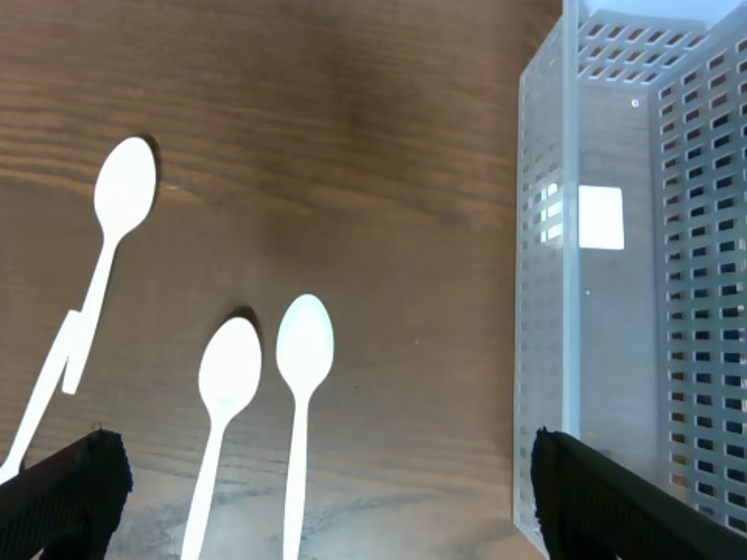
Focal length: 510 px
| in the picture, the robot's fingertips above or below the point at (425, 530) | above |
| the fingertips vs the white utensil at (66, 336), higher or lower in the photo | lower |
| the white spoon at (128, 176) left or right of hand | left |
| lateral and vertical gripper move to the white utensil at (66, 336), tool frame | left 16.6 centimeters, then down 10.3 centimeters |
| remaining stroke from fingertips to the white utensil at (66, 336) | 20.4 centimeters |
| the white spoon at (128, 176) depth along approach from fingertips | 25.6 centimeters |
